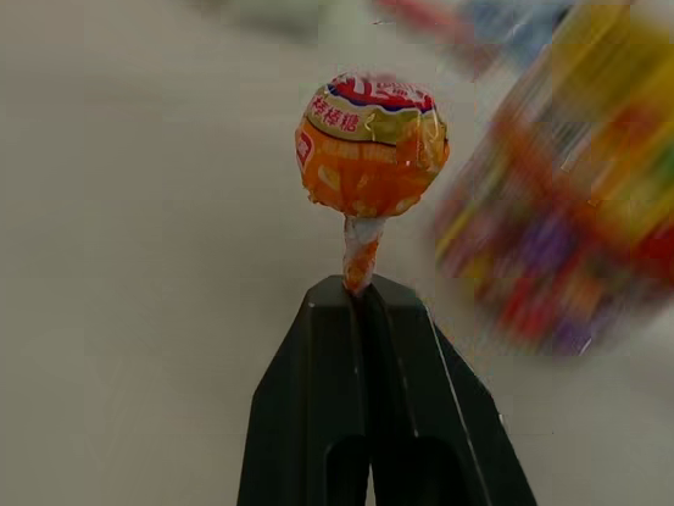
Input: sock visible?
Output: no
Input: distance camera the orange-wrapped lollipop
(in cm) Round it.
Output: 8 centimetres
